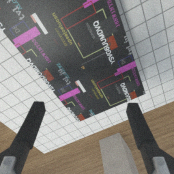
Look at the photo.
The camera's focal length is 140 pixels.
Of the spot at (6, 112) and the box at (70, 45), nearest the camera position is the box at (70, 45).
Of the spot at (97, 75) and the spot at (152, 73), nearest the camera position is the spot at (97, 75).
Of the spot at (80, 148) and the spot at (105, 97), nearest the camera position is the spot at (105, 97).
Of the spot at (89, 27) and the spot at (165, 53), nearest the camera position is the spot at (89, 27).
A string stretched from the spot at (165, 53) to the box at (70, 45) would measure 14.5 cm.
